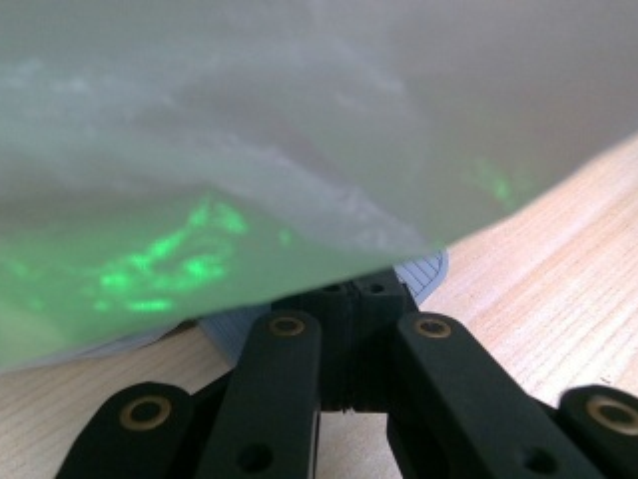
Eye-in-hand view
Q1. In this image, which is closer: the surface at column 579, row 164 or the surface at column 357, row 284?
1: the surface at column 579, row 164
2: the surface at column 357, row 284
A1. 2

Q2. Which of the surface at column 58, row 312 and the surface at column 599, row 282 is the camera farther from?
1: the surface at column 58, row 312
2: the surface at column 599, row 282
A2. 2

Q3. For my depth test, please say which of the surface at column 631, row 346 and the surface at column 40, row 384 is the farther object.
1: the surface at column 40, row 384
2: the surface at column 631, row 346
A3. 2

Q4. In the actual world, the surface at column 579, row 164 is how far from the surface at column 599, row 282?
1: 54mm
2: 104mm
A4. 1

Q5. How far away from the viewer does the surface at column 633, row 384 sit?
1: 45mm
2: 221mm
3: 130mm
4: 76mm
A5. 3

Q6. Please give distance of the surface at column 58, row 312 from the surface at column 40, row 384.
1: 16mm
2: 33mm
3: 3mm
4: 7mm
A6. 2

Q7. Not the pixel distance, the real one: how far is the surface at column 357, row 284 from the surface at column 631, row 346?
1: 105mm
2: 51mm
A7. 1

